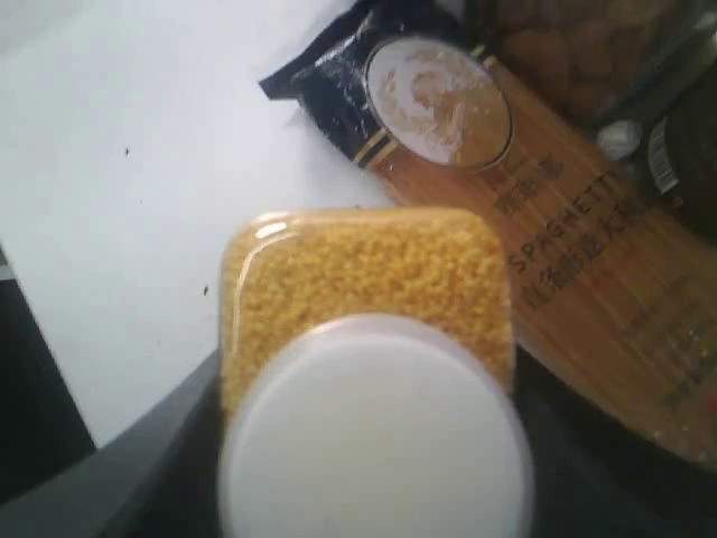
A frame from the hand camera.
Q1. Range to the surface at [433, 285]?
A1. 9.2 cm.

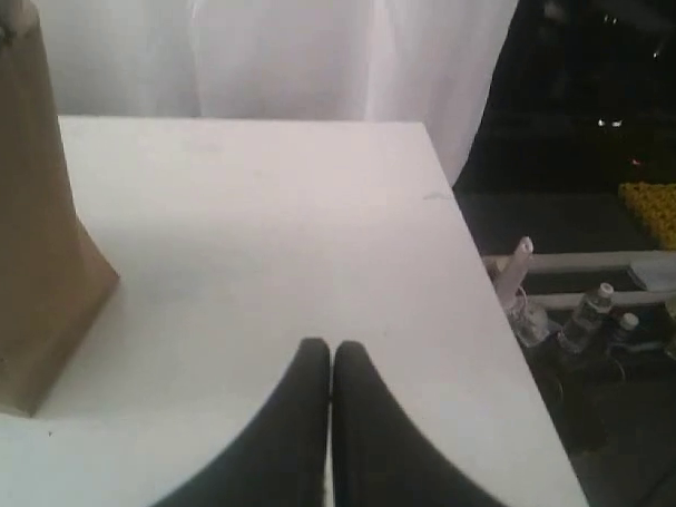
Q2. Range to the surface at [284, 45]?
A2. 74.5 cm.

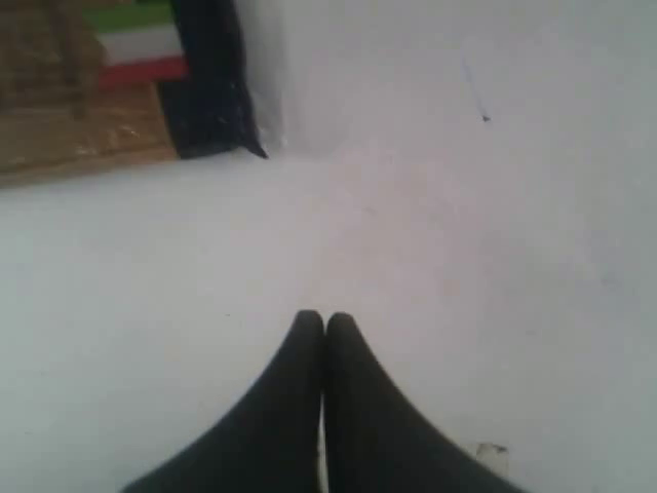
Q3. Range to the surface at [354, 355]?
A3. 9.7 cm.

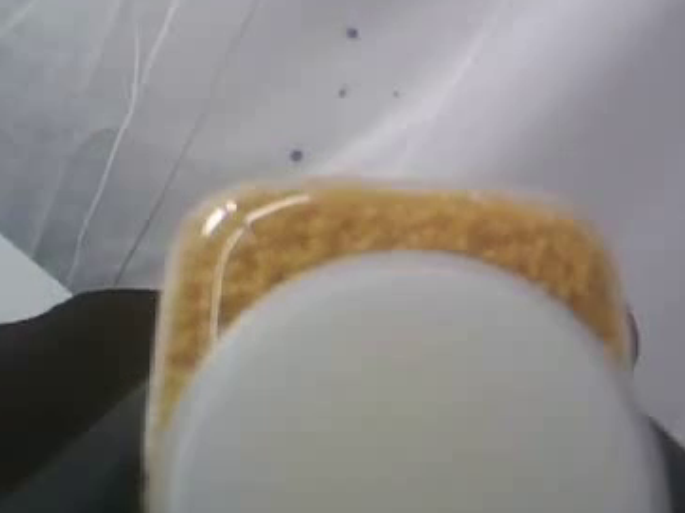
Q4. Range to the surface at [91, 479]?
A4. 9.2 cm.

